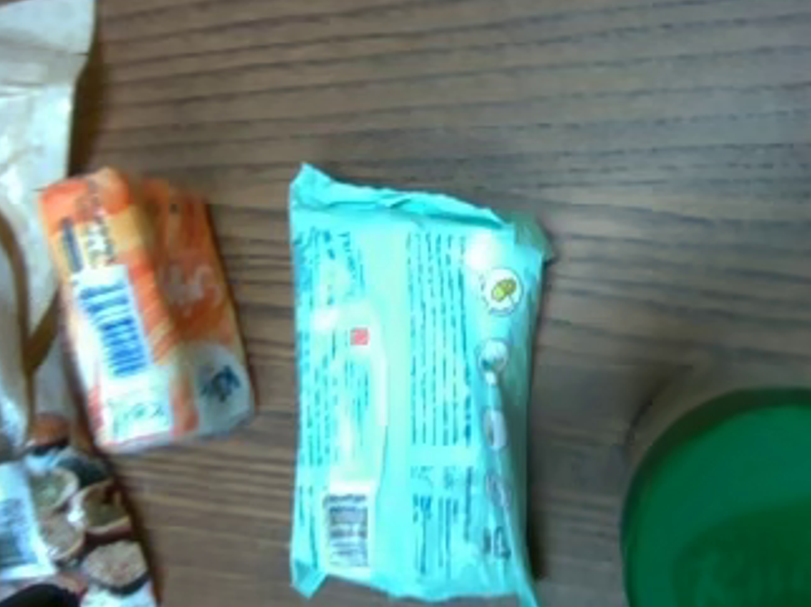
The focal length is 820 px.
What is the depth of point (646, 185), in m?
0.24
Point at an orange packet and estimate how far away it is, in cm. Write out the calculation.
Pixel: (147, 300)
Edge pixels: (117, 171), (177, 439)
Size in the image = sqrt((177 - 117)^2 + (439 - 171)^2) = 275 px
Real size: about 7.4 cm
Depth = focal length * real size / size in the image = 820 * 7.4 / 275 = 22.1 cm
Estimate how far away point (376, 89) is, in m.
0.25
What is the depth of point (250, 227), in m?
0.26
